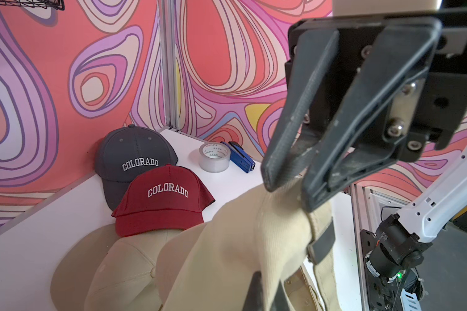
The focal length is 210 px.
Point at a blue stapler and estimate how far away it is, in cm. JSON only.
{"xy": [238, 155], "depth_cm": 69.3}
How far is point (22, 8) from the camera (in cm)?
36.8
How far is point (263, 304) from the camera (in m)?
0.073
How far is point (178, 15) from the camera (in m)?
0.650
